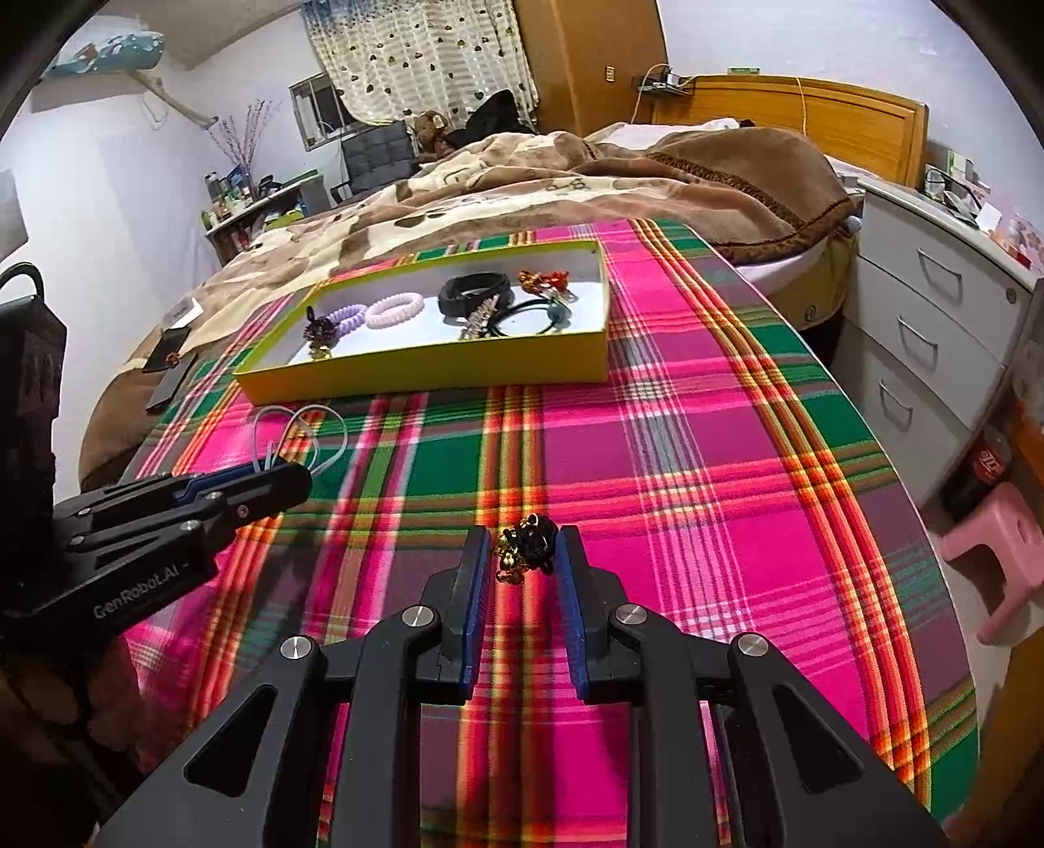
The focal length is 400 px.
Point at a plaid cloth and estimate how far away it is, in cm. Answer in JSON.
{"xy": [719, 475], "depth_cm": 16.2}
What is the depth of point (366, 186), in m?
2.006
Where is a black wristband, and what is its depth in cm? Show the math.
Position in the image: (462, 295)
Edge pixels: (438, 303), (510, 285)
Size in pixels = sqrt((510 - 438)^2 + (303 - 285)^2) = 74 px
Physical size: about 5.6 cm
Depth = focal length * physical size / size in pixels = 400 * 5.6 / 74 = 30.3 cm
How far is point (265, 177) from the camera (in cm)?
179.8
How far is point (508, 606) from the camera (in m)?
0.139
